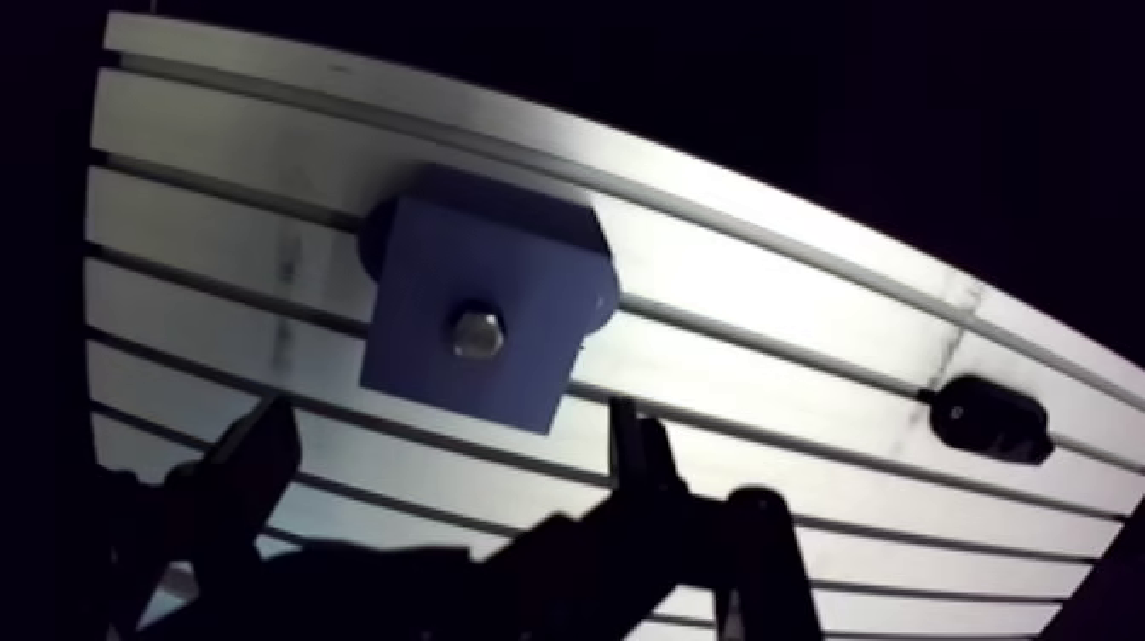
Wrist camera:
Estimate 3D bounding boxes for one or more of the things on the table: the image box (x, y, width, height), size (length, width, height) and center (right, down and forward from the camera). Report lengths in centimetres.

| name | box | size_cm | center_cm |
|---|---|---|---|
| blue box | [360, 167, 259, 266] | [11.0, 7.6, 7.1] | [-3.4, -1.5, 25.8] |

